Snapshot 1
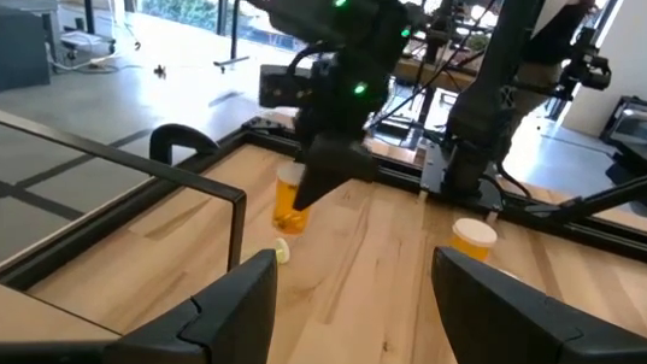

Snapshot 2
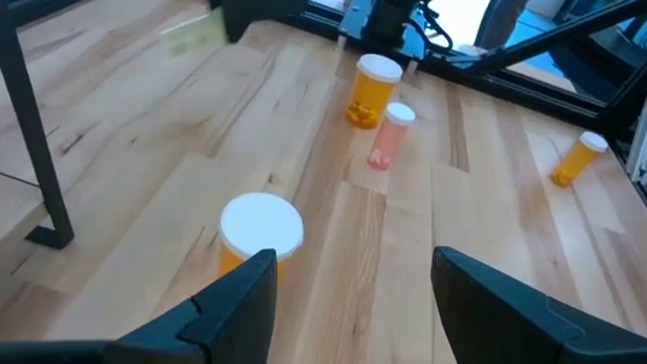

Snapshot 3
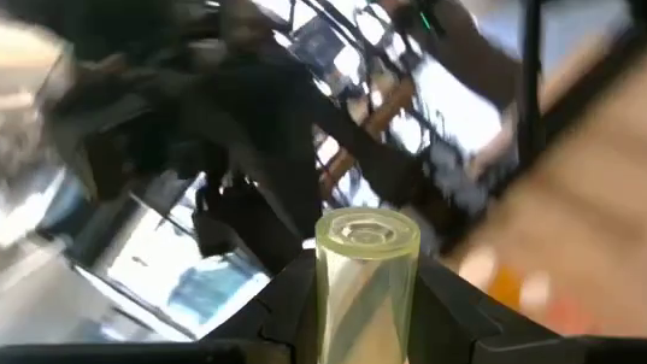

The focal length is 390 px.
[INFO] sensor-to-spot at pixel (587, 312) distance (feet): 1
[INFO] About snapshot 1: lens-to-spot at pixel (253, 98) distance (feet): 12
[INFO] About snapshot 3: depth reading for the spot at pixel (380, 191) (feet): 2
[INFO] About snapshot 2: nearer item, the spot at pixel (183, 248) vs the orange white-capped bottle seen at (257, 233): orange white-capped bottle seen at (257, 233)
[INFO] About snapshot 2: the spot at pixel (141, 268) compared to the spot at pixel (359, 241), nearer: spot at pixel (141, 268)
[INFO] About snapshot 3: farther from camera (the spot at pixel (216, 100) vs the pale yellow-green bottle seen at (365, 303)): spot at pixel (216, 100)
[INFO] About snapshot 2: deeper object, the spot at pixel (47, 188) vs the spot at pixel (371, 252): spot at pixel (371, 252)
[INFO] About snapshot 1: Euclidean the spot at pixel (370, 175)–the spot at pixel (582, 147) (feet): 14
